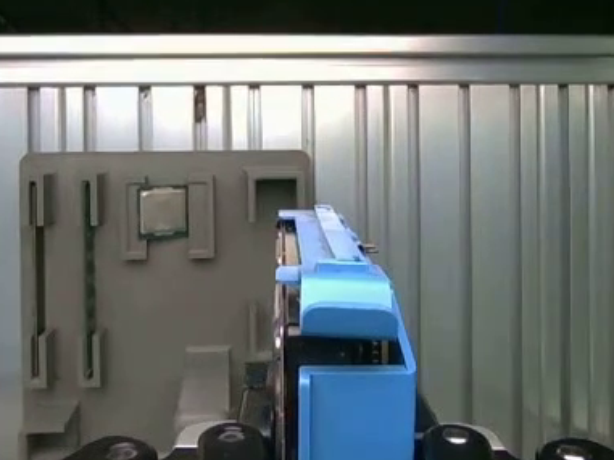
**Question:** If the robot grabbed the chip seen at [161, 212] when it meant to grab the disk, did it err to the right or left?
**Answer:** Left

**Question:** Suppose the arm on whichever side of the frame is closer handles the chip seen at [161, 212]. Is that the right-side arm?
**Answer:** No

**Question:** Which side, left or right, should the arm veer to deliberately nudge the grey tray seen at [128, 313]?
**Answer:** Left

